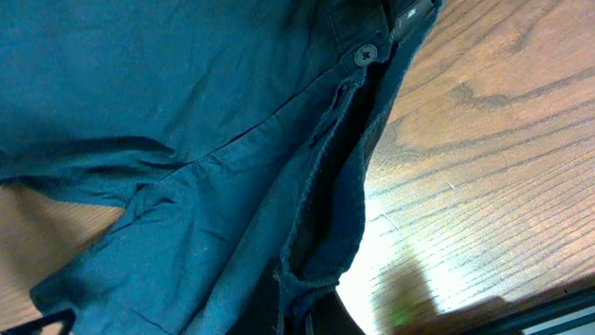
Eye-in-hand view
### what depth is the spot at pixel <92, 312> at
about 0.354 meters

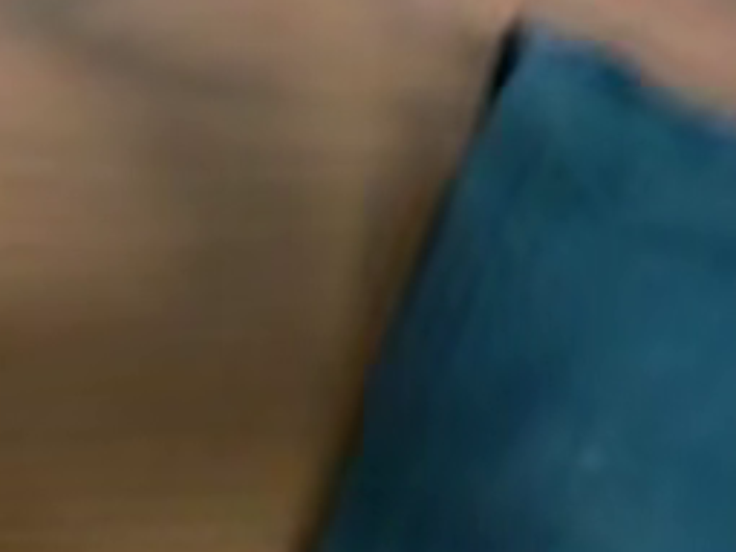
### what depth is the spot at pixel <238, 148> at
about 0.232 meters

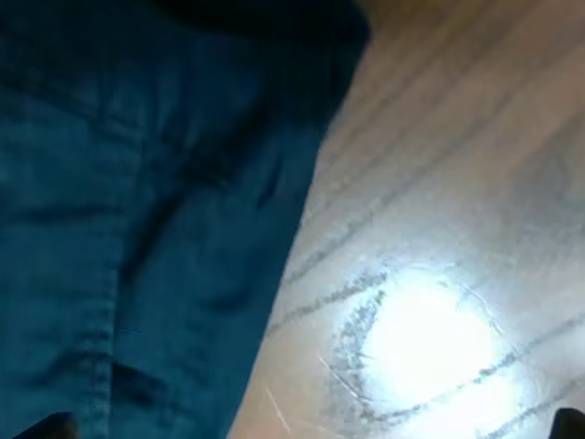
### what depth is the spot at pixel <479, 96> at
about 0.167 meters

